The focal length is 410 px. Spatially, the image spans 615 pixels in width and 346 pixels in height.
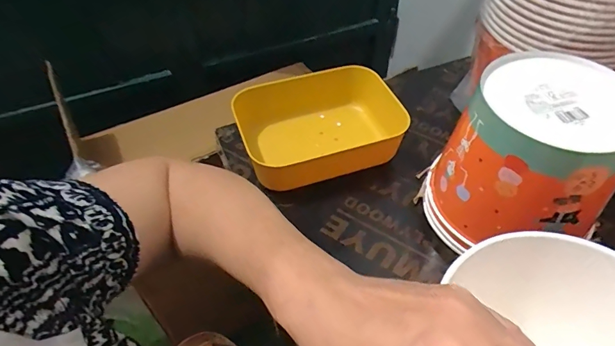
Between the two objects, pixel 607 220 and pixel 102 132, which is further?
pixel 102 132

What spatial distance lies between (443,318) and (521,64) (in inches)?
11.60

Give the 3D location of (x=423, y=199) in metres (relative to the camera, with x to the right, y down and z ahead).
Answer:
(0.128, 0.030, 0.454)

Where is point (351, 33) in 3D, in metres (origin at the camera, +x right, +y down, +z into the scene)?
(0.157, -0.498, 1.462)

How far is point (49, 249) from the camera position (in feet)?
0.785

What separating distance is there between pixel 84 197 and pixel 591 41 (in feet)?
1.481

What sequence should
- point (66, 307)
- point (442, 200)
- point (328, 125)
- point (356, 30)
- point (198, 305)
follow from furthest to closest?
point (356, 30) > point (198, 305) > point (328, 125) > point (442, 200) > point (66, 307)

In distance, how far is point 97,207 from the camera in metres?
0.274

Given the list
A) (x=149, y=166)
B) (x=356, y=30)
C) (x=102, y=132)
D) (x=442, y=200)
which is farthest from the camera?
(x=356, y=30)

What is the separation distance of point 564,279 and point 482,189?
0.371ft

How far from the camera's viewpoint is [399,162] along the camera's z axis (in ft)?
1.674

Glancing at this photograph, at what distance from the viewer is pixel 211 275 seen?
2.590 feet

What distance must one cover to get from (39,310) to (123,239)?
66 millimetres

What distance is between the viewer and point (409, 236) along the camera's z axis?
1.409 ft

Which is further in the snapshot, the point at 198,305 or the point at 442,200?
the point at 198,305

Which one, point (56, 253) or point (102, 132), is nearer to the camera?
point (56, 253)

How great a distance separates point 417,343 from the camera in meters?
0.172

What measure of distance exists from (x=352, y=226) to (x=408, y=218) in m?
0.063

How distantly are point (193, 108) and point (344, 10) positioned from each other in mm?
618

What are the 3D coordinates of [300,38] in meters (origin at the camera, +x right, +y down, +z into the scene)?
(-0.024, -0.440, 1.341)

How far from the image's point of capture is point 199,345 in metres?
0.792

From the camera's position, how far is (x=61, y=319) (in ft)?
0.764

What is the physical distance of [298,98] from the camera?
55.8cm
